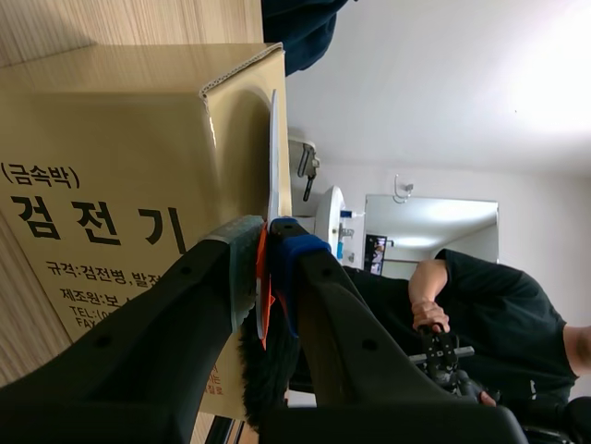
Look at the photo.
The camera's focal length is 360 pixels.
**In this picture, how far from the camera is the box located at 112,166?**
Approx. 4.8 inches.

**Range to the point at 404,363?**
Approx. 2.4 inches.

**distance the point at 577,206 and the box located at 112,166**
Approx. 112.8 inches.

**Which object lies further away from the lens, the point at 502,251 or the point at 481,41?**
The point at 502,251.

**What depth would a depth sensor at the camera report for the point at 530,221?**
Approx. 92.3 inches.

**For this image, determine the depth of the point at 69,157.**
Approx. 4.9 inches.

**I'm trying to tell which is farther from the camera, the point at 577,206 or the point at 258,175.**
The point at 577,206.

